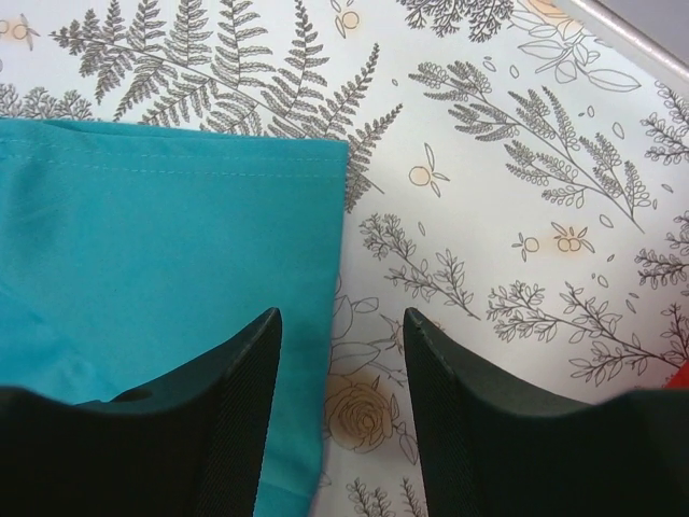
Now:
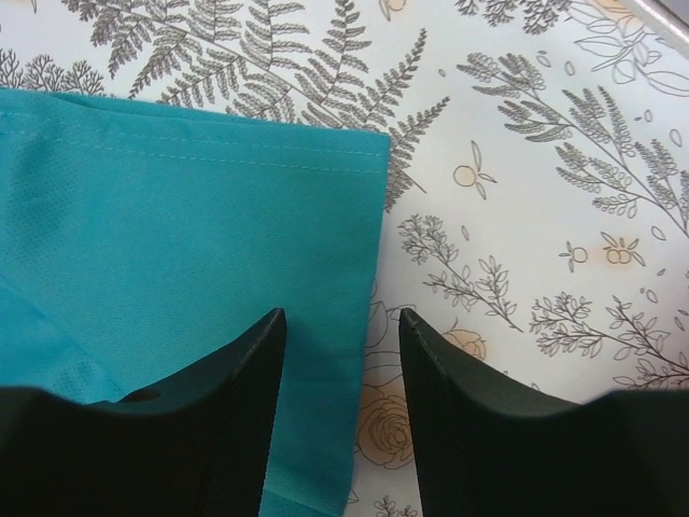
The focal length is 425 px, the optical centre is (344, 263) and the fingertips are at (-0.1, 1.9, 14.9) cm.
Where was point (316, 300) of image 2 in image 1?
[285, 296]
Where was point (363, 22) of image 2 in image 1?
[321, 40]
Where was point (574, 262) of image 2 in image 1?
[526, 251]
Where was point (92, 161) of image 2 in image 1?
[81, 178]
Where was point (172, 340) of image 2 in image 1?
[159, 339]
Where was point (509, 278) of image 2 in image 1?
[465, 269]
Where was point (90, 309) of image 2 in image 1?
[82, 312]
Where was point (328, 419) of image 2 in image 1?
[300, 407]
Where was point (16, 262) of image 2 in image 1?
[16, 271]
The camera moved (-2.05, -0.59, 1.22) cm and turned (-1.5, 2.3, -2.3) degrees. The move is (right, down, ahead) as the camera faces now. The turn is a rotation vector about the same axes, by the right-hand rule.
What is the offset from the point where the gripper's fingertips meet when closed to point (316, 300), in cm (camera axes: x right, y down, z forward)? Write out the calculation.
In image 1: (285, 296)
Lens distortion: small
Without the rotation = (285, 296) rotated by (1.5, -2.3, 2.3) degrees = (267, 282)
Shift in x = 267 - 316 = -49 px
Pixels from centre = 267 - 344 = -77 px
Depth = (focal length * move right - pixels from centre * move ahead) / shift = (425 * (-2.05) - (-77) * 1.22) / (-49) = (-871.25 - (-93.94)) / (-49) = -777.31 / (-49) = 15.9 cm
Right of the camera = (x - centre x) * depth / focal length = (316 - 344) * 15.9 / 425 = -1.0 cm
Down from the camera = (y - centre y) * depth / focal length = (300 - 263) * 15.9 / 425 = 1.4 cm
From the fingertips = (right, down, depth) - fingertips = (-1.0, 1.4, 15.9) - (-0.1, 1.9, 14.9) = (-0.9, -0.5, 1.0) cm
Between the fingers? maybe
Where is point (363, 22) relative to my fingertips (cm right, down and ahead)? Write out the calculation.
In image 1: (321, 40)
Lens distortion: small
Without the rotation = (321, 40) rotated by (1.5, -2.3, 2.3) degrees = (313, 24)
Shift in x = 313 - 363 = -50 px
Pixels from centre = 313 - 344 = -31 px
Depth = (focal length * move right - pixels from centre * move ahead) / shift = (425 * (-2.05) - (-31) * 1.22) / (-50) = (-871.25 - (-37.82)) / (-50) = -833.43 / (-50) = 16.7 cm
Right of the camera = (x - centre x) * depth / focal length = (363 - 344) * 16.7 / 425 = 0.7 cm
Down from the camera = (y - centre y) * depth / focal length = (22 - 263) * 16.7 / 425 = -9.5 cm
From the fingertips = (right, down, depth) - fingertips = (0.7, -9.5, 16.7) - (-0.1, 1.9, 14.9) = (0.8, -11.4, 1.8) cm
Between the fingers? no
